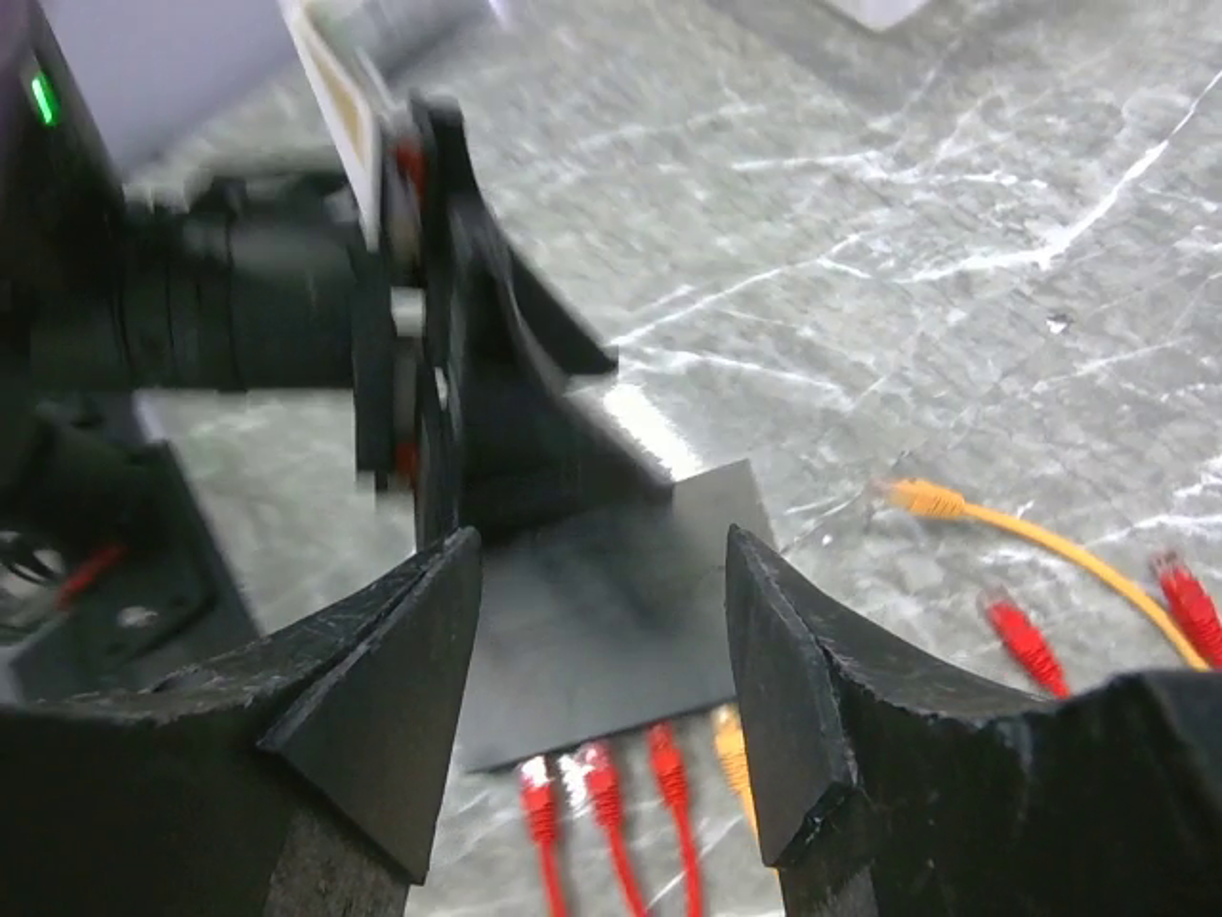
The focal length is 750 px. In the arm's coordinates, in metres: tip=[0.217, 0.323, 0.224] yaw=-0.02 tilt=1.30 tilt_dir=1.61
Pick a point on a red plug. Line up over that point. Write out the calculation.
Red plug: at (1190, 602)
Going straight down, the gripper lands at: (710, 677)
Error right in the picture ~ 0.197 m
Error up in the picture ~ 0.028 m
Picture right, in the arm's axes = (cos(yaw), sin(yaw)) = (cos(-0.02), sin(-0.02)) = (1.000, -0.020)
Picture up, in the arm's axes = (-sin(yaw), cos(yaw)) = (0.020, 1.000)
Move = error right * picture right + error up * picture up = 0.197 * (1.000, -0.020) + 0.028 * (0.020, 1.000) = (0.198, 0.024) m
Goal = tip + move = (0.217, 0.323) + (0.198, 0.024) = (0.415, 0.347) m
Distance to move = sqrt(0.198**2 + 0.024**2) = 0.199 m
Already lined up (within 0.02 m)? 0.199 >= 0.02, so no
